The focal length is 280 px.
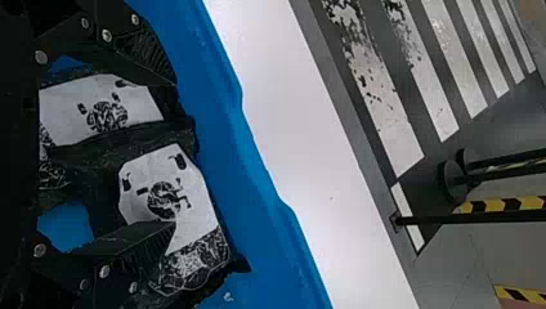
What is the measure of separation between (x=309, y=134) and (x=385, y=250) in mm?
177

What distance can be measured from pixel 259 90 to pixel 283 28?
10.1 cm

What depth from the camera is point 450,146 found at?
219.4cm

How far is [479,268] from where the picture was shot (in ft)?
6.543

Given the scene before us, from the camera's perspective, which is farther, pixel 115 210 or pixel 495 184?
pixel 495 184

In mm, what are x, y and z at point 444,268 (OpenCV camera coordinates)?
(1094, 735, 1760)

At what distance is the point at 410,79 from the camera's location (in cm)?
207.7

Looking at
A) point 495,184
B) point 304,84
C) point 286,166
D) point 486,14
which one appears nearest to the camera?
point 286,166

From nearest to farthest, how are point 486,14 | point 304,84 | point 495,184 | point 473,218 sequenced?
point 304,84 → point 473,218 → point 495,184 → point 486,14

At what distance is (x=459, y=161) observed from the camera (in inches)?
87.12

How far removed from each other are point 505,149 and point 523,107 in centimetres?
126.1

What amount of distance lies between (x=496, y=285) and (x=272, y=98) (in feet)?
8.394

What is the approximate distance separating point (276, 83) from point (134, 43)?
0.621ft

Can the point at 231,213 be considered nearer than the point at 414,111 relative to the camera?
Yes

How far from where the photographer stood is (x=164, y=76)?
171 mm

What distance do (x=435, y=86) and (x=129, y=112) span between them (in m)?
2.602

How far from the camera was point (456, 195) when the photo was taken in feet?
6.535

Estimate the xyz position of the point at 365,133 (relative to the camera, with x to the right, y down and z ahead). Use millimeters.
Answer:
(534, -118, 1620)

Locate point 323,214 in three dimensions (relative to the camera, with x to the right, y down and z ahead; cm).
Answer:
(5.6, 6.7, 30.7)

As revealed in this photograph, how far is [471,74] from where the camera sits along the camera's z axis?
2835 millimetres

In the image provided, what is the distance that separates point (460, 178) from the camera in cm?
200.8

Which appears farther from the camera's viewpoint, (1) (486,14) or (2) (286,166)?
(1) (486,14)

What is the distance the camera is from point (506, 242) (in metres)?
1.868
